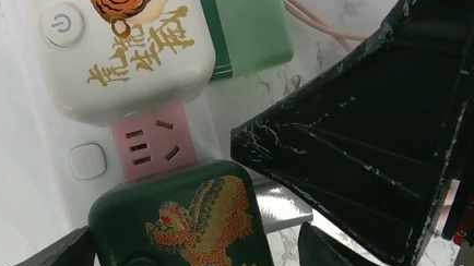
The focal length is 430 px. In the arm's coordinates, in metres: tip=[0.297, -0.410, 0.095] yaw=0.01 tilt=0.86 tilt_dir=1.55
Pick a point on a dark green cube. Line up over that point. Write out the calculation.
Dark green cube: pixel (184, 249)
Where the gripper would land: (195, 238)
Offset right in the image ≈ -0.004 m
Offset up in the image ≈ -0.002 m
Image right, in the arm's axes = (cos(yaw), sin(yaw)) = (cos(0.01), sin(0.01)) = (1.000, 0.010)
Image up, in the arm's axes = (-sin(yaw), cos(yaw)) = (-0.010, 1.000)
Move = offset right · image right + offset up · image up = -0.004 · (1.000, 0.010) + (-0.002) · (-0.010, 1.000) = (-0.004, -0.002) m
New position = tip + move = (0.297, -0.410) + (-0.004, -0.002) = (0.293, -0.412) m
Length of the move = √((-0.004)² + (-0.002)²) = 0.004 m
Lined up before the move (within 0.02 m)? 0.004 < 0.02, so yes
